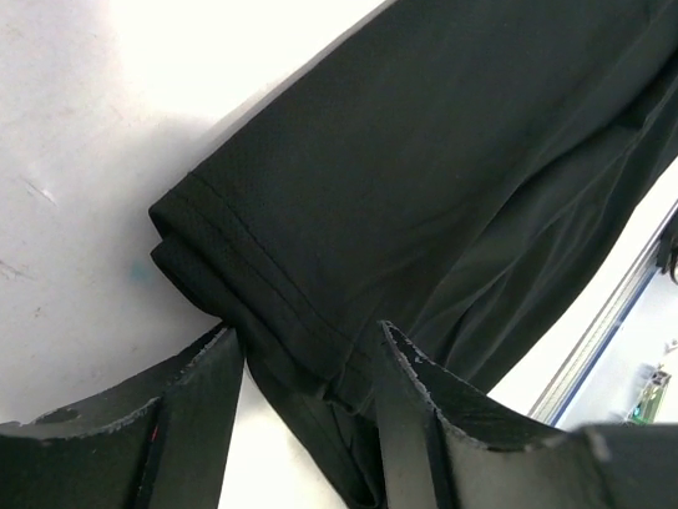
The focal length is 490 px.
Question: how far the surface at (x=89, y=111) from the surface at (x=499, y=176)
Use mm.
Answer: 169 mm

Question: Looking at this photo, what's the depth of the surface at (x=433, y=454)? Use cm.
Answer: 6.6 cm

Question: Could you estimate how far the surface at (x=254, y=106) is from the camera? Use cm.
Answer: 12.7 cm

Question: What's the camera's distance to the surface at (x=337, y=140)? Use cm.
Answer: 14.9 cm

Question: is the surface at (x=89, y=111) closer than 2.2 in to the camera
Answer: no

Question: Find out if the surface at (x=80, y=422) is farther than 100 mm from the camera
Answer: no

